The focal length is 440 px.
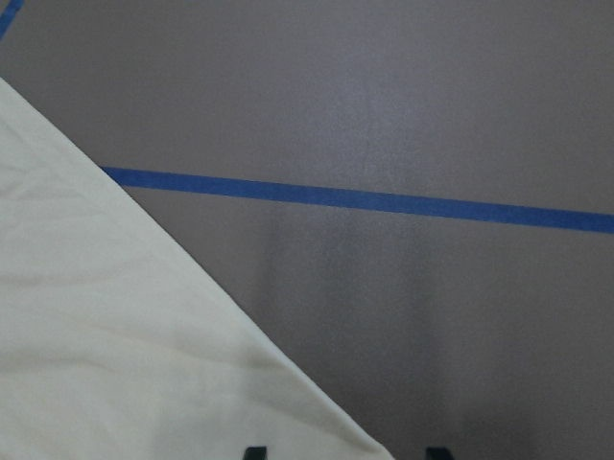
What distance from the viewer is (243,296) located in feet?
0.662

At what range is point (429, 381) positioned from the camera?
0.601ft

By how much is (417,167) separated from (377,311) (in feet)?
0.261

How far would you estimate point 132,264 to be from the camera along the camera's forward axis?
209 mm

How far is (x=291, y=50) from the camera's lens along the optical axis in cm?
26.6

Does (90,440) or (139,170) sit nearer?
(90,440)

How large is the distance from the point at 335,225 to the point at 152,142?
0.111 metres

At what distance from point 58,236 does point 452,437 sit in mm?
200

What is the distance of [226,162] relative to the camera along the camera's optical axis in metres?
0.233

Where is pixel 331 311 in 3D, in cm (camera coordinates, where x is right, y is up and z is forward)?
(1.0, -3.7, 19.7)

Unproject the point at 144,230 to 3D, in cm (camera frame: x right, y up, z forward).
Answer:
(-8.0, -0.1, 21.7)

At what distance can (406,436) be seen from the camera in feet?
0.573

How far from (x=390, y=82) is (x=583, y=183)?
0.371 feet

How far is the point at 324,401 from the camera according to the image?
180 mm

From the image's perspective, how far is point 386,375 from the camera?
0.185m

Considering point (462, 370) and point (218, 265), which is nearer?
point (462, 370)

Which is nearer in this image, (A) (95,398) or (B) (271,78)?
(A) (95,398)

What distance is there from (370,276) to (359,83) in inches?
4.55

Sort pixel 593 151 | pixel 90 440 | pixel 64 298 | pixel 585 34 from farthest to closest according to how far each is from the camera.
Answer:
pixel 585 34 → pixel 593 151 → pixel 64 298 → pixel 90 440

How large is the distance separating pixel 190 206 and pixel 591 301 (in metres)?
0.191

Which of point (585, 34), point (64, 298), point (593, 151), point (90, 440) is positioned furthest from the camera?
point (585, 34)

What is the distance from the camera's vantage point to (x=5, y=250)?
21.5 centimetres

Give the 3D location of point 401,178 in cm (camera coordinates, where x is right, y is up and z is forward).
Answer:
(4.7, 2.5, 22.5)
